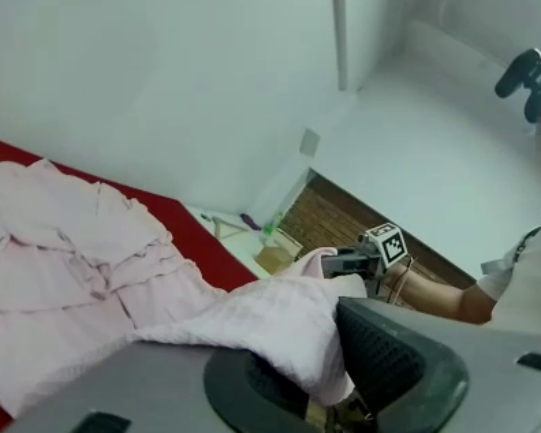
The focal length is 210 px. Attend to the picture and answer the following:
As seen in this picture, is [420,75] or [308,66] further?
[420,75]

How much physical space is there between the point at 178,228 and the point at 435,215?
1.70 metres

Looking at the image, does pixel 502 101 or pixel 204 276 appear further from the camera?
pixel 502 101

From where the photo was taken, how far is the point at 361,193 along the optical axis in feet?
4.96

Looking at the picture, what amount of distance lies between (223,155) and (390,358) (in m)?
1.14

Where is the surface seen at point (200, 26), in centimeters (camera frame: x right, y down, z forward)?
(-27.9, -62.4, 54.7)

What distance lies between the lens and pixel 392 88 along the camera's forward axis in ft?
4.85

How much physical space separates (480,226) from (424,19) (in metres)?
1.94

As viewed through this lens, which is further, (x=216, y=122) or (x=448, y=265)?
(x=448, y=265)

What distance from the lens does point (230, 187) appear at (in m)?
1.32

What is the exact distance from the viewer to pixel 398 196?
55.28 inches

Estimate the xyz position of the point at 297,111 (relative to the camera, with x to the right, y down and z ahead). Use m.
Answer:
(0.158, -0.721, 1.302)

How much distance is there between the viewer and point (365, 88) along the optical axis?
5.130 ft

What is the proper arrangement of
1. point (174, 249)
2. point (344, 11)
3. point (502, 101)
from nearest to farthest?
1. point (174, 249)
2. point (344, 11)
3. point (502, 101)

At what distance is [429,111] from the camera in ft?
4.40

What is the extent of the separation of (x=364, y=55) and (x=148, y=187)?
1.72 meters

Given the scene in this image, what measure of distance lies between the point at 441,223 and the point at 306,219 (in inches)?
45.19

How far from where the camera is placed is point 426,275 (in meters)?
1.37

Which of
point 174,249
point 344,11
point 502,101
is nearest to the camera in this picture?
point 174,249

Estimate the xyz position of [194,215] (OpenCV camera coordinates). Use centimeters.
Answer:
(-37.2, -0.4, 102.8)

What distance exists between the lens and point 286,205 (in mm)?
1765

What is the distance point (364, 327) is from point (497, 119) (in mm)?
2477

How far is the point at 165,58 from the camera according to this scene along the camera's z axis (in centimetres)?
56.2
